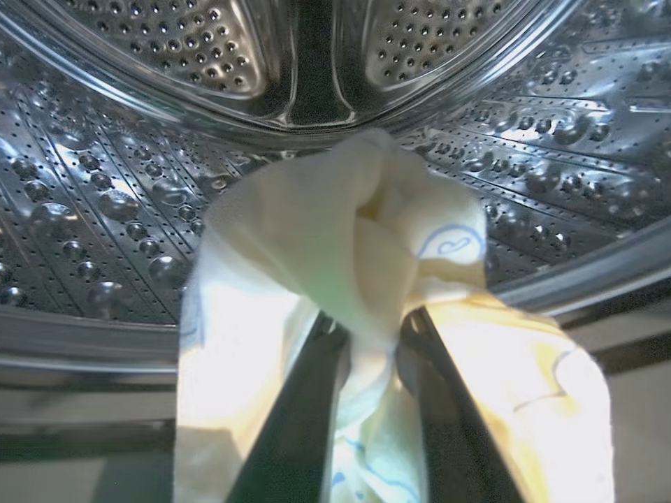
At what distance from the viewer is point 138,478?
0.13 meters

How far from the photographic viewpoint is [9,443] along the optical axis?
0.378ft

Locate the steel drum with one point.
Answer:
(105, 195)

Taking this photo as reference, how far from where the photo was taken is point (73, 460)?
12.4 cm

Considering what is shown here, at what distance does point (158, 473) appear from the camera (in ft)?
0.44

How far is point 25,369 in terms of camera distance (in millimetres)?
129

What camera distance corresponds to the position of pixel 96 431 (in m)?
0.13

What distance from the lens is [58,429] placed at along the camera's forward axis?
0.13 metres

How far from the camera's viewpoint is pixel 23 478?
0.11 m
